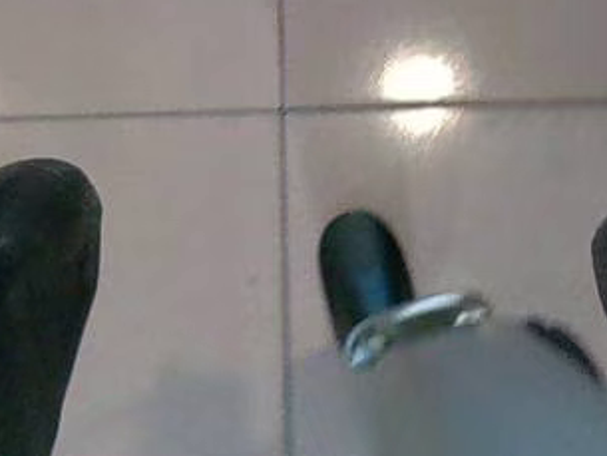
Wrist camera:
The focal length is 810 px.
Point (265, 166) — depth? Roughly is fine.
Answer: Looks like 67 cm.
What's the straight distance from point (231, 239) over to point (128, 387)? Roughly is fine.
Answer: Approximately 15 cm.
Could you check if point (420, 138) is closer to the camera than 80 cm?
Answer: Yes
